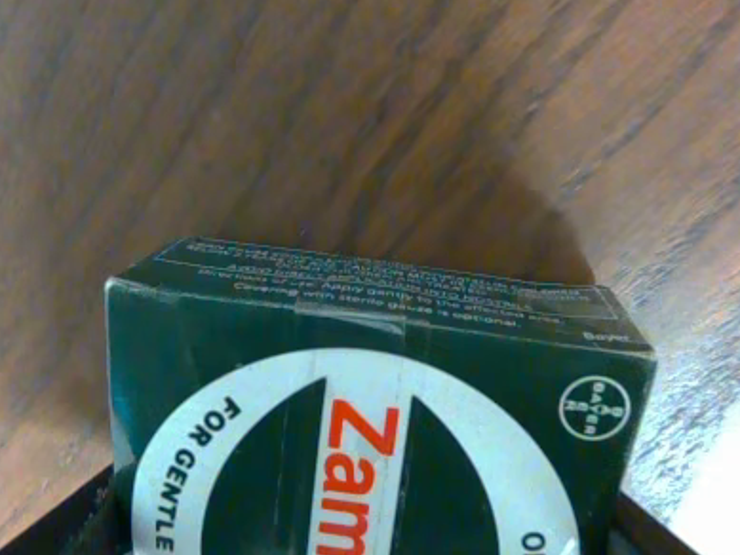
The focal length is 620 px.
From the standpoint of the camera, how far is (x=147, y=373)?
0.232ft

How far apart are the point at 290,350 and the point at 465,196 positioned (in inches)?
1.44

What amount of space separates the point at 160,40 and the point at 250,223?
29mm

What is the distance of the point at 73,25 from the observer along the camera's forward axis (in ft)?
0.293

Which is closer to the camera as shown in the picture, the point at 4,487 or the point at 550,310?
the point at 550,310

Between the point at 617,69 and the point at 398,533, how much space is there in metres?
0.066

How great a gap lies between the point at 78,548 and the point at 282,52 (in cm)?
6.9

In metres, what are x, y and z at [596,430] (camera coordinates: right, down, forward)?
(0.025, 0.017, 0.068)

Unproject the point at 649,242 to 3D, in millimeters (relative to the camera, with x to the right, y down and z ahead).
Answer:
(39, -5, 88)

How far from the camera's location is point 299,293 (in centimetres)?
7.2

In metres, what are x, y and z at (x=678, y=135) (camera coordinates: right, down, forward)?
(0.042, -0.019, 0.085)

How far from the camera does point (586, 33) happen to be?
83 millimetres

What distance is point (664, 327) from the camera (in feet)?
0.298

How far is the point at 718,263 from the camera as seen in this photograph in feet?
0.289

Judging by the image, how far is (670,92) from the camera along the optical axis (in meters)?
0.083

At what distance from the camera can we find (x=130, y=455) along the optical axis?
0.242 ft

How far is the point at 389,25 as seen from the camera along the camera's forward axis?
0.085 metres

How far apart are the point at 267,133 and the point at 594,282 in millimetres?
52

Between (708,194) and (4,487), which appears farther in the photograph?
(4,487)

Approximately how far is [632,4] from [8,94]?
9.1 centimetres
